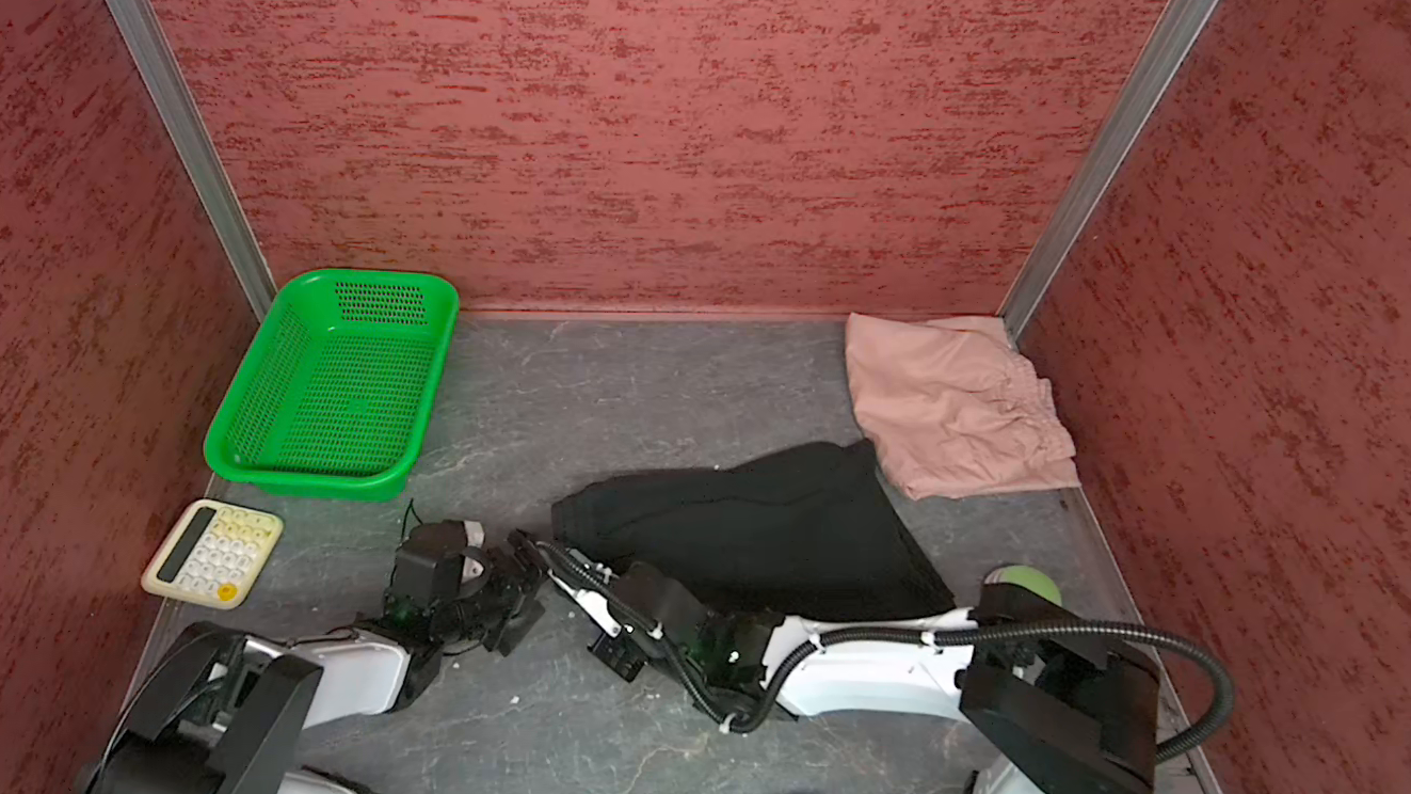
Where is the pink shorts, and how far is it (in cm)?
(944, 405), 108.7 cm
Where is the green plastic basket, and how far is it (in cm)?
(337, 388), 113.6 cm
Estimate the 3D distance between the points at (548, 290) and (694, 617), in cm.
69.5
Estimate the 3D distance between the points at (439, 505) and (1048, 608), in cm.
73.3
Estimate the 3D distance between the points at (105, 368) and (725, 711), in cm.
75.2
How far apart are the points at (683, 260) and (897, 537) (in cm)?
50.1
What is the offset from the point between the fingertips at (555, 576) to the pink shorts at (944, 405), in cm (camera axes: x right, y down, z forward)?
53.5, -19.8, 18.2
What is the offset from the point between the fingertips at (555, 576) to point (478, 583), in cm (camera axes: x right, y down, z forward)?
-7.4, -1.7, -9.7
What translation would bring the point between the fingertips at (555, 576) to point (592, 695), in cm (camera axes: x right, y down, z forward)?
4.5, 12.2, -4.3
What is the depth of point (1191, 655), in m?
0.43
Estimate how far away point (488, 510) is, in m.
1.01
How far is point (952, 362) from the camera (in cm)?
113.4
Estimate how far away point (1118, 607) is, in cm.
98.1
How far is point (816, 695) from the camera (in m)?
0.59
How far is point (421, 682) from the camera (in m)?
0.70
